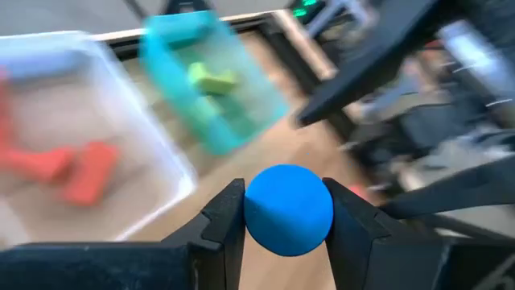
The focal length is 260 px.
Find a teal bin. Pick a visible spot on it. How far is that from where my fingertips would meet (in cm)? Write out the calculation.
Where the fingertips would meet: pixel (283, 193), depth ≈ 11.0 cm
Teal bin: pixel (188, 39), depth ≈ 38.7 cm
Forward = object depth − fingertip depth = 38.7 − 11.0 = 27.7 cm
Right of the fingertips ≈ -11.6 cm
Down from the fingertips ≈ -18.1 cm
Distance = √(forward² + right² + down²) = √(27.7² + (-11.6)² + (-18.1)²) = 35.1 cm
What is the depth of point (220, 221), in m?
0.070
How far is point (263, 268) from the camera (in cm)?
31.6
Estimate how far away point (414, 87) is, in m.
1.362
